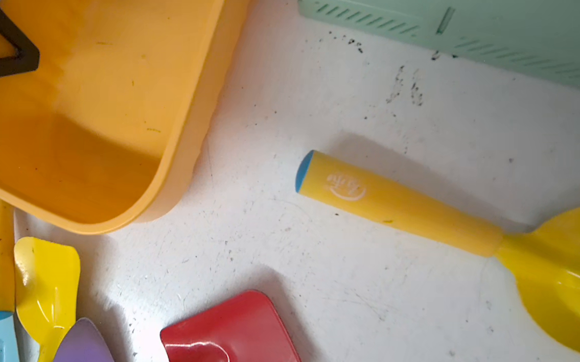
1. Find the depth of the glossy red shovel at (229,361).
Options: 5.0in | 8.7in
8.7in
2. Say how far the spot at (246,50) is from the spot at (80,69).
Options: 27.8in | 5.8in | 12.7in
5.8in
3. which is nearer, the spot at (279,75) or the spot at (550,329)
Options: the spot at (550,329) | the spot at (279,75)
the spot at (550,329)
4. Tell me the distance between the spot at (550,329) and the glossy red shovel at (229,361).
Options: 6.6in | 47.0in | 24.5in | 12.7in
6.6in
5. What's the z-distance of the spot at (116,223) from the camera?
Options: 30.6in | 65.3in | 6.7in | 14.3in
6.7in
